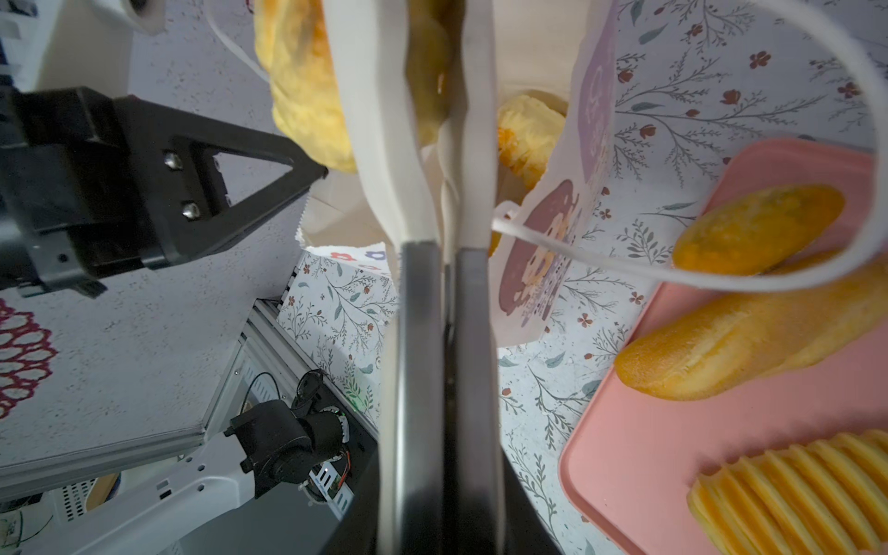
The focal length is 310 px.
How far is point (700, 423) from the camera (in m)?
0.283
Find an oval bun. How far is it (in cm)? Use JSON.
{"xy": [759, 230], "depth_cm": 24.8}
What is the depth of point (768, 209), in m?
0.249
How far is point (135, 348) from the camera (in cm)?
50.7
